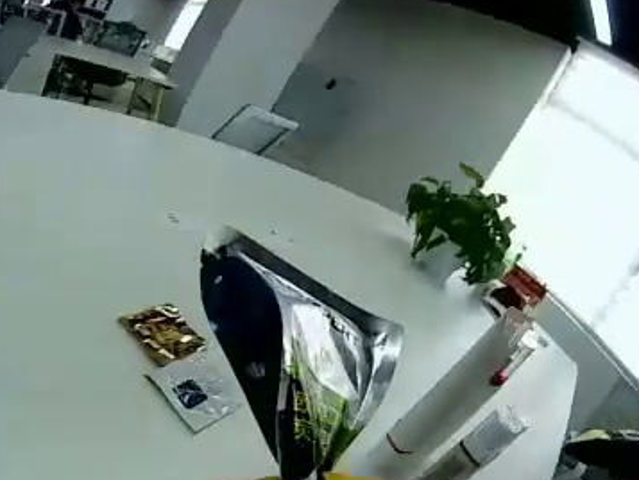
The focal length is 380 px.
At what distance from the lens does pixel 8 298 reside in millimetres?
232

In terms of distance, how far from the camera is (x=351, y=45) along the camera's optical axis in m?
3.312

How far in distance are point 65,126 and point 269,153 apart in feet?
10.494

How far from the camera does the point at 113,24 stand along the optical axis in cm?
294.2

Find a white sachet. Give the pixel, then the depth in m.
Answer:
(195, 394), 0.269 m

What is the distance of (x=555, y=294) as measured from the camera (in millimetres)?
2111

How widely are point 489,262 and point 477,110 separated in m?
1.989

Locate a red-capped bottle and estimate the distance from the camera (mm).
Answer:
[518,355], 300 mm

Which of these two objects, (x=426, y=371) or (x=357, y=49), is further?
(x=357, y=49)

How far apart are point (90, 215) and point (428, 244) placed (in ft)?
3.009

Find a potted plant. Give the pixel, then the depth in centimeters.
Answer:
(464, 224), 101.0 centimeters

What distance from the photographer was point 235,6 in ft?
7.754

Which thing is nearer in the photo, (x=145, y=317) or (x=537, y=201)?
(x=145, y=317)

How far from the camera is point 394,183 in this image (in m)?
2.907

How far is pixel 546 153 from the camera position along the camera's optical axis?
7.386ft

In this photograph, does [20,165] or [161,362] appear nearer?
[161,362]

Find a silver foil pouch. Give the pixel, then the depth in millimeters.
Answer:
(321, 362), 119 millimeters

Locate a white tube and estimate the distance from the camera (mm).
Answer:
(446, 394), 268 mm

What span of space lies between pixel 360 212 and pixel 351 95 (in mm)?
2247

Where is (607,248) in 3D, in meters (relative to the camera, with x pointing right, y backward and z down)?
(1.852, -1.925, -0.039)

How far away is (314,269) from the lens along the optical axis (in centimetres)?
62.9

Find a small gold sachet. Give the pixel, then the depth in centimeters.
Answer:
(161, 332), 31.0 centimeters

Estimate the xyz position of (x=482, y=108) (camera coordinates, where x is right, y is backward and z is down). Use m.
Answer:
(1.205, -2.538, -1.020)
